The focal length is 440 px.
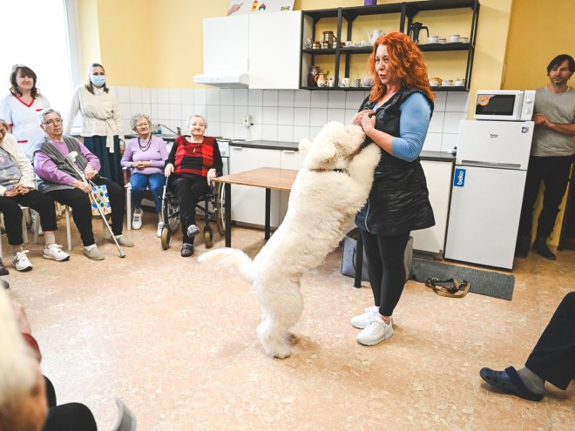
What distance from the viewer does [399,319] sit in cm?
254

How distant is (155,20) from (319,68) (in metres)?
2.25

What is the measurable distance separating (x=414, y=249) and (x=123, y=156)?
289cm

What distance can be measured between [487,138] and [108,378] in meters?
2.91

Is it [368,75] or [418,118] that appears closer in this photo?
[418,118]

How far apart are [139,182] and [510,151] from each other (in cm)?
316

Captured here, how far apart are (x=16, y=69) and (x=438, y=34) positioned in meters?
3.62

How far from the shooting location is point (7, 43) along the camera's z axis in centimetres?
413

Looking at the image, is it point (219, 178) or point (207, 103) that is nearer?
point (219, 178)

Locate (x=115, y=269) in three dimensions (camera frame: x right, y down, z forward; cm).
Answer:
(-126, 40, 321)

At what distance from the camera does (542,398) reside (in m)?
1.82

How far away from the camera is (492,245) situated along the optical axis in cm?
334

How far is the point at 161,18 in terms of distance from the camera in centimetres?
513

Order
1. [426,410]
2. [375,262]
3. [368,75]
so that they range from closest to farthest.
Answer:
[426,410], [375,262], [368,75]

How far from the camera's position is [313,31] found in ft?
13.9

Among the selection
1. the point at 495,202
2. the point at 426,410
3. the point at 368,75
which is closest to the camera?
the point at 426,410

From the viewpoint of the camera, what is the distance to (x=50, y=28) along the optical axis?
452 cm

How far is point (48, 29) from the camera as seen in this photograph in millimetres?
4497

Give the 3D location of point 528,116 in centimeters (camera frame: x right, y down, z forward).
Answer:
(172, -71, 313)

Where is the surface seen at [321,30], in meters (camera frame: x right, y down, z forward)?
(0.33, -1.77, 4.19)

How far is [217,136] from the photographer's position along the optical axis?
16.6 feet

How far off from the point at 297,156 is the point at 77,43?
2740mm

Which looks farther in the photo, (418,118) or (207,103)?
(207,103)
